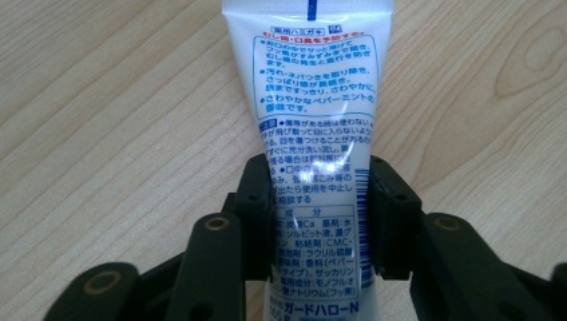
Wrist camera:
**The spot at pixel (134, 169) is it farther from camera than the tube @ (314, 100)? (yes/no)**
Yes.

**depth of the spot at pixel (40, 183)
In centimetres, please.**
11.2 centimetres.

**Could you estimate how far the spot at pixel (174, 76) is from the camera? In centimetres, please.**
11.8 centimetres.

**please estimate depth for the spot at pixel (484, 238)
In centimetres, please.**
12.0 centimetres.

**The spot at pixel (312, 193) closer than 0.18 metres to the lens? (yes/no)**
Yes.

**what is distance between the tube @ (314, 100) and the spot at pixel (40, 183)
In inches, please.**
4.3 inches.

